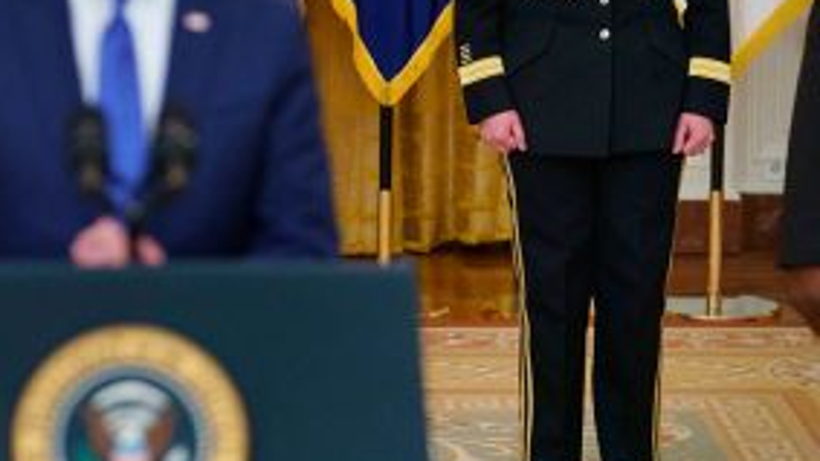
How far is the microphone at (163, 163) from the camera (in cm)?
408.2
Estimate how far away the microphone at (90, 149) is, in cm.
408.6
